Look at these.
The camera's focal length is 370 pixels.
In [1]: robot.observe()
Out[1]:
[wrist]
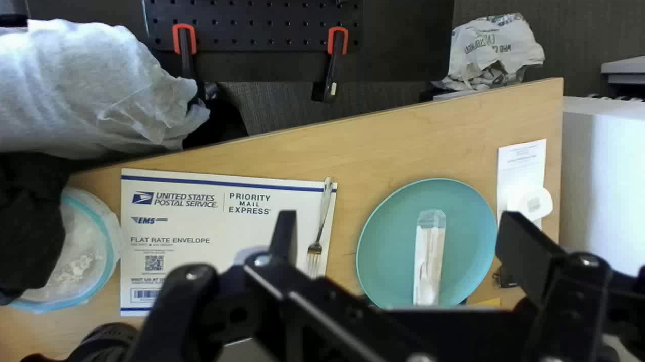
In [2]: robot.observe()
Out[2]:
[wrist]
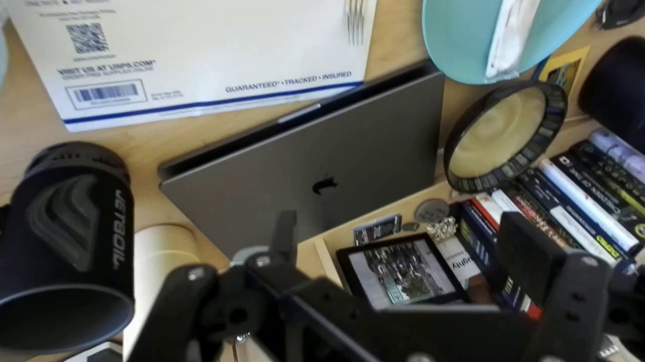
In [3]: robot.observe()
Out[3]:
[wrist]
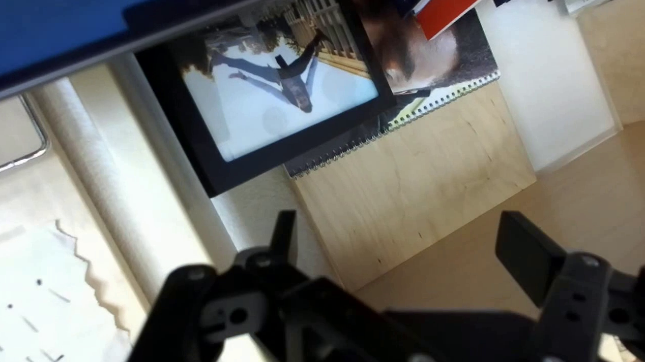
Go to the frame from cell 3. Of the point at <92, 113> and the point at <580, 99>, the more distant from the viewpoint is the point at <580, 99>.
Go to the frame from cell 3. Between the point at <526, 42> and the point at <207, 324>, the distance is 22.2 in.
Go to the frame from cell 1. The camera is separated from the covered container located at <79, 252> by 20.2 in.
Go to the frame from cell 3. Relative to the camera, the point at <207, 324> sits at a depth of 4.1 in.
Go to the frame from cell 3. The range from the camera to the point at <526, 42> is 20.2 in.
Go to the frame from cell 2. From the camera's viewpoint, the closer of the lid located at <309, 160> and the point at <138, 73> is the point at <138, 73>.
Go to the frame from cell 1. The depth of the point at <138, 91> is 17.2 in.
